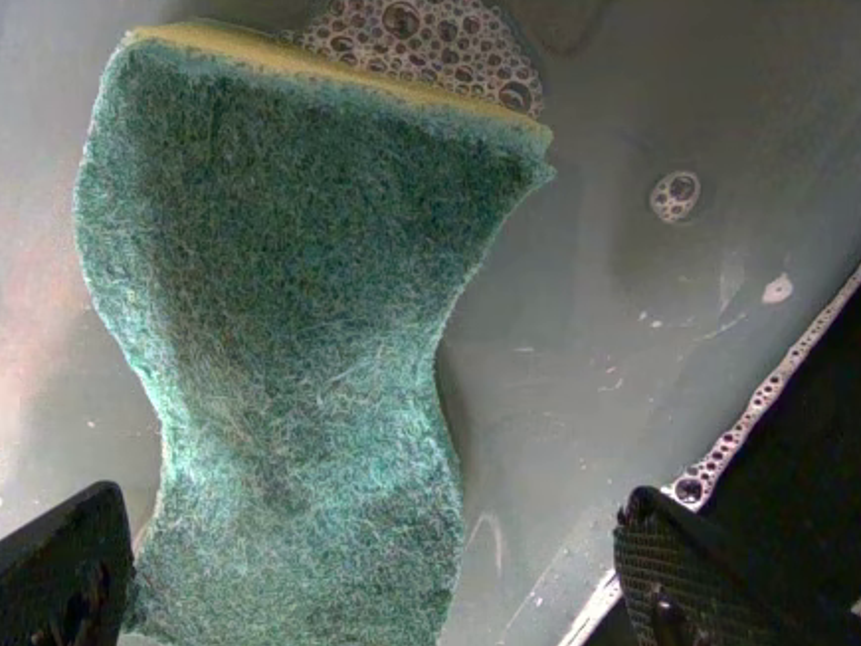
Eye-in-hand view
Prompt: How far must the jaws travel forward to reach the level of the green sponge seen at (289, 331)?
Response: Roughly 0.7 centimetres

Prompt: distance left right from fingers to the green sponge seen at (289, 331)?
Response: 1.1 centimetres to the left

